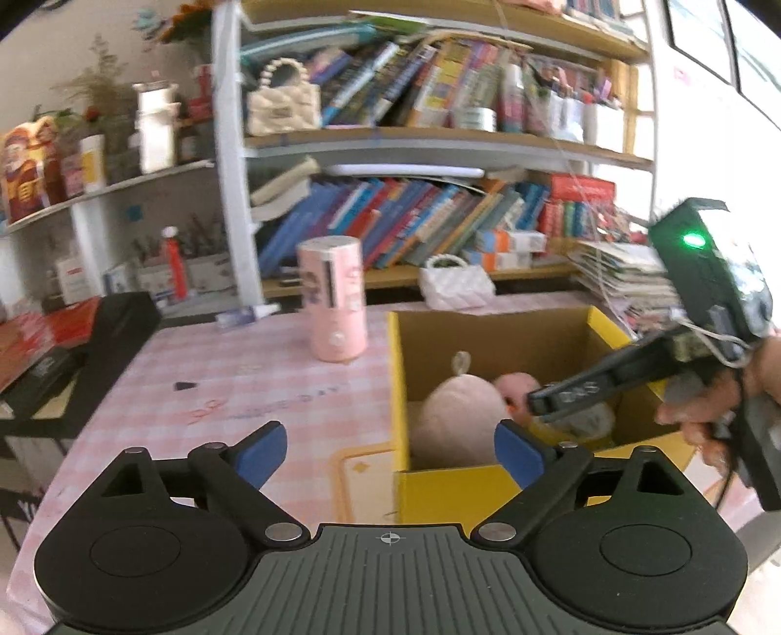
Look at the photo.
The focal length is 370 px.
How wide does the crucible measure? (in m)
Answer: No crucible visible.
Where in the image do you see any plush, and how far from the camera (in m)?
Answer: column 459, row 420, 0.256 m
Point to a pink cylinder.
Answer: column 337, row 303
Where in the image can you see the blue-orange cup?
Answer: No blue-orange cup in this image.
